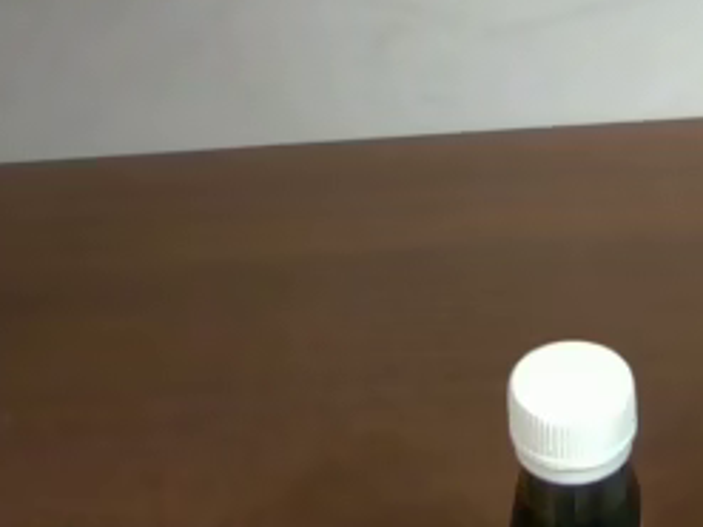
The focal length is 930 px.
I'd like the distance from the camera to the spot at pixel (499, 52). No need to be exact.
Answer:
Roughly 60 centimeters.
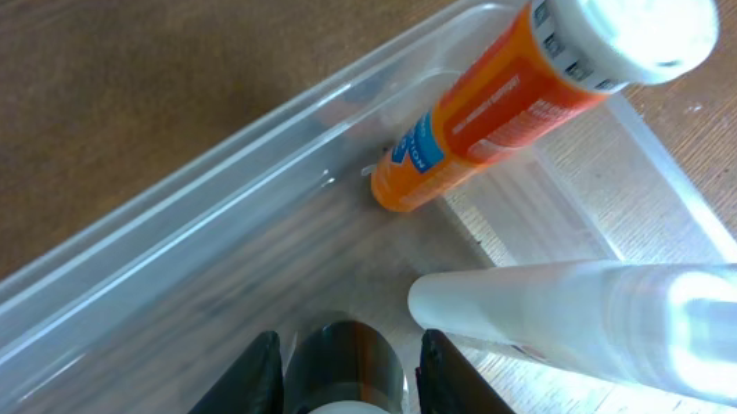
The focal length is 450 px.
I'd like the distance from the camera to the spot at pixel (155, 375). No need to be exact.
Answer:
Roughly 18 centimeters.
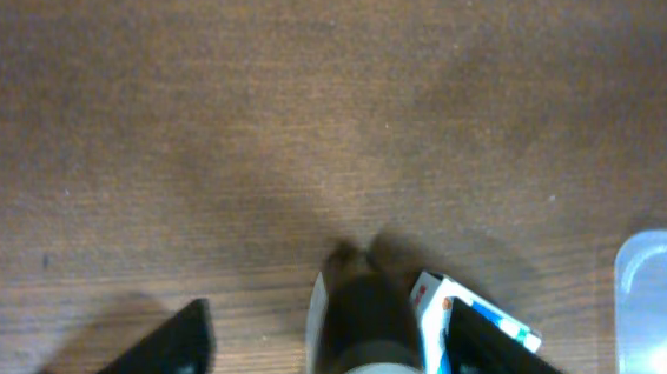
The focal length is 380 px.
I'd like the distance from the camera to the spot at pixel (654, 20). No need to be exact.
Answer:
Roughly 19 centimeters.
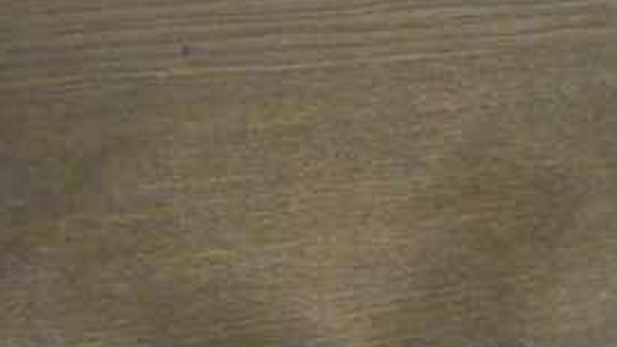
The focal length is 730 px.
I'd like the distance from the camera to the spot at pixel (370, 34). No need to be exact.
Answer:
Roughly 32 centimeters.
